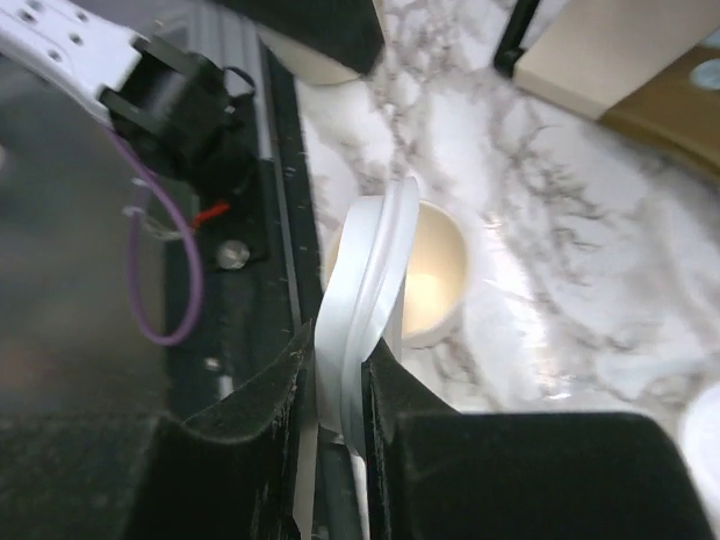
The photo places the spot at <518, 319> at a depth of 0.34m.
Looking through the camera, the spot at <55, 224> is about 0.51m away.
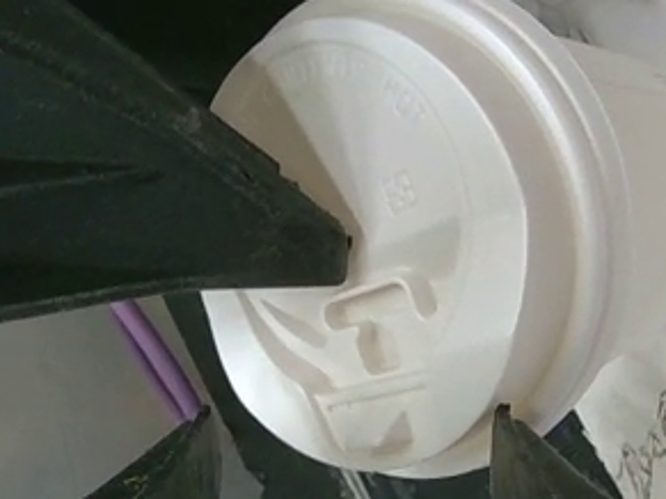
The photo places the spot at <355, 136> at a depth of 0.15m.
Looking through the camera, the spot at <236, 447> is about 0.39m away.
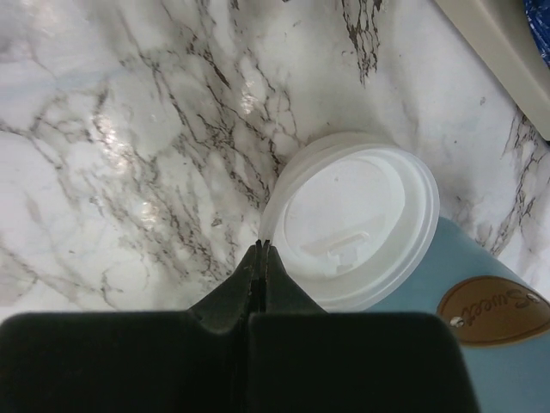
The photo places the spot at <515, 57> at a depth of 0.16m.
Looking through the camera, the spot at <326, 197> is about 0.17m away.
